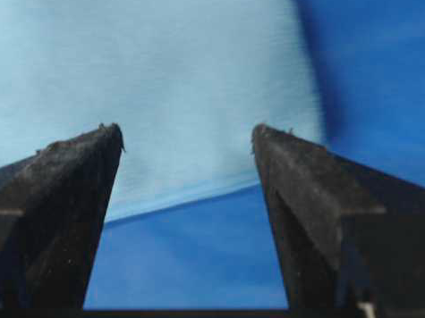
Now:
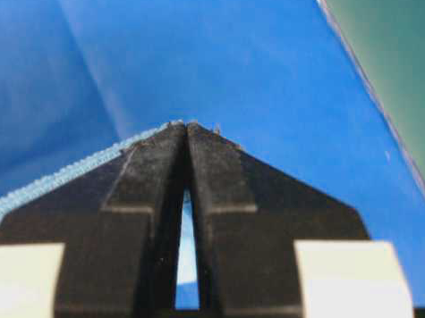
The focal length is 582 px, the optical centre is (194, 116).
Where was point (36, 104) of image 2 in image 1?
out of view
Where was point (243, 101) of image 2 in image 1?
out of view
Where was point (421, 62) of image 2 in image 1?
out of view
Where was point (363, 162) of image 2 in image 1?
out of view
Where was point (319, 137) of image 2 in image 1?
out of view
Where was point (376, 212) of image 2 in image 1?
out of view
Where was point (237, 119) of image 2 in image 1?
out of view
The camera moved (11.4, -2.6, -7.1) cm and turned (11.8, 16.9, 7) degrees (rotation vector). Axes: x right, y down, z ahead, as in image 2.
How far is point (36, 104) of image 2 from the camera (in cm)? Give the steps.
Match in image 1: out of view, so can't triangulate
Depth by eye ≈ 33.2 cm
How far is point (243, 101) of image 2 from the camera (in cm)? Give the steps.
Match in image 1: out of view, so can't triangulate
Depth by eye ≈ 33.9 cm
